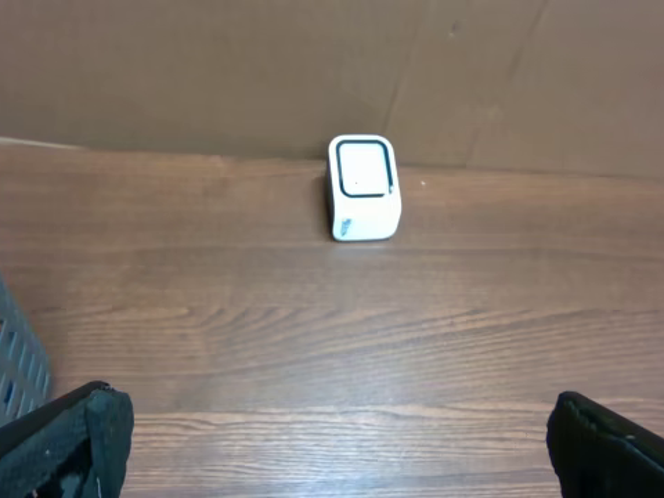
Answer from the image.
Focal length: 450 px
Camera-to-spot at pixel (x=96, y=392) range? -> Approximately 8.7cm.
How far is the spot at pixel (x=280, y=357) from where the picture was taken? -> Approximately 51.6cm.
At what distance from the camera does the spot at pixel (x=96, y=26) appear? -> Approximately 52.7cm.
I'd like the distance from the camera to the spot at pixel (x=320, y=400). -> Approximately 49.5cm.
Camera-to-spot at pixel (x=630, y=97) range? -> Approximately 62.8cm.
